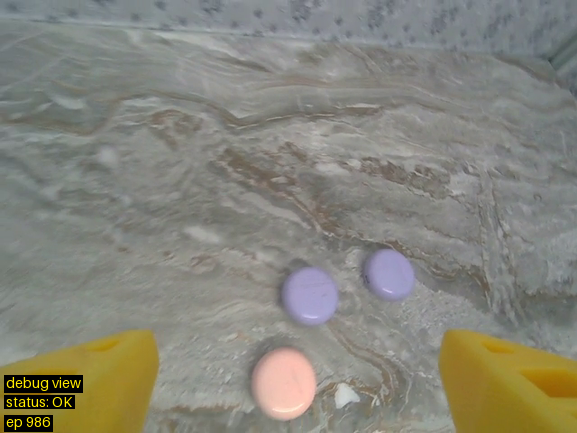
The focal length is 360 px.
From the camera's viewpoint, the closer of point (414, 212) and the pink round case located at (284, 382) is the pink round case located at (284, 382).
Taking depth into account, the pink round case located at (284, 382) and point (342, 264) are 12.3 cm apart.
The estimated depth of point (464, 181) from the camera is 43.8 cm.
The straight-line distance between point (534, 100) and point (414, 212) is 36.6 cm.
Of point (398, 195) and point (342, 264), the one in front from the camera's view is point (342, 264).
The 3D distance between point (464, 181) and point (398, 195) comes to 10.5 cm.
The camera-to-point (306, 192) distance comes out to 36.3 cm.
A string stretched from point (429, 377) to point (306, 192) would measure 20.7 cm.
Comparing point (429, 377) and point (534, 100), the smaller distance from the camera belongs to point (429, 377).
